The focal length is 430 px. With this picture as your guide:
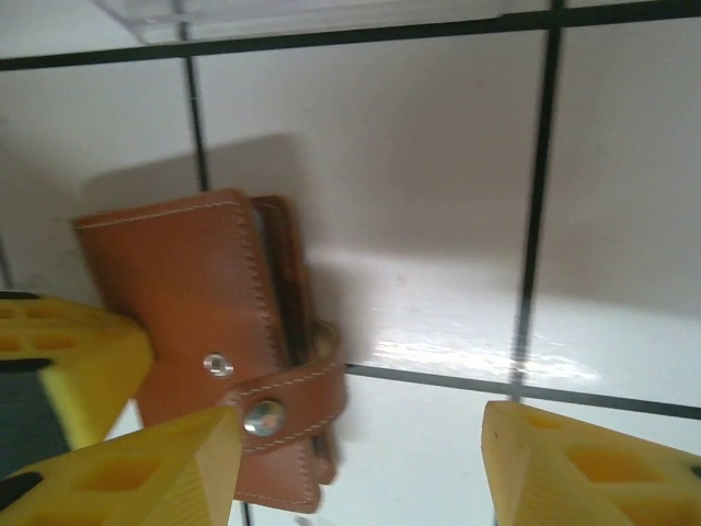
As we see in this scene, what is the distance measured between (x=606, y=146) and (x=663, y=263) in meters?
0.034

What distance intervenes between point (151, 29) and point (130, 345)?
9.6 centimetres

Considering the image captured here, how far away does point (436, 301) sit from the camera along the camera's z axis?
129mm

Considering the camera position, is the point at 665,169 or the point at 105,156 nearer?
the point at 665,169

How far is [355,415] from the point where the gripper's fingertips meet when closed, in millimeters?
60

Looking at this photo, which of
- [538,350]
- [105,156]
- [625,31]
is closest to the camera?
[625,31]

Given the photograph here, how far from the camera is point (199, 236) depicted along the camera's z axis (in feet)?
0.392

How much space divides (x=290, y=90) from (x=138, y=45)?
0.051m

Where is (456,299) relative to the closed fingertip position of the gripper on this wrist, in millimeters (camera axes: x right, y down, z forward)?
(29, -25, 34)

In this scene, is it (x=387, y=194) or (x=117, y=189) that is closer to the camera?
(x=387, y=194)

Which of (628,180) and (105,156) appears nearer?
(628,180)

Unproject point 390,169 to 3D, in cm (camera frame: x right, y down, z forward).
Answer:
(1.1, -2.7, 12.1)

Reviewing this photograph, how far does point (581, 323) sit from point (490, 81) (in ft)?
0.228

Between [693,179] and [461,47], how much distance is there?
0.209 feet

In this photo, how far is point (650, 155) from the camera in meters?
0.103

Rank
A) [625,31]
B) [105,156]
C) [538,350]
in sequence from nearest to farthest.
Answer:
[625,31] < [538,350] < [105,156]

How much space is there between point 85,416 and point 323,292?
76 mm

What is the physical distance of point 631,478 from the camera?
0.218 ft

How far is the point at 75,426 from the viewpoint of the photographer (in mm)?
118

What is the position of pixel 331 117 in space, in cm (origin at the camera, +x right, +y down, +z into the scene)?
(-0.5, -4.2, 12.1)

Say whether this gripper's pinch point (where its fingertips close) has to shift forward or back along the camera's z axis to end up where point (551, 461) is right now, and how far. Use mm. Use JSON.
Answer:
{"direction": "back", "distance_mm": 29}

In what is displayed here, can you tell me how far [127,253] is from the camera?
0.432 feet

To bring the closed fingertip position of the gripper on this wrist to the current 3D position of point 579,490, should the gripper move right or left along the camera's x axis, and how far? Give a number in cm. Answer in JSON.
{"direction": "right", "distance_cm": 2.9}

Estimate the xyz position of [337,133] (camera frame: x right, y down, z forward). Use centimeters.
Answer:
(-0.3, -3.8, 12.1)

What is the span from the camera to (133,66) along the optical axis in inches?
5.21

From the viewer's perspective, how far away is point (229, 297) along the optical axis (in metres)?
0.124

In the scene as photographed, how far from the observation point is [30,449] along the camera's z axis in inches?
4.45
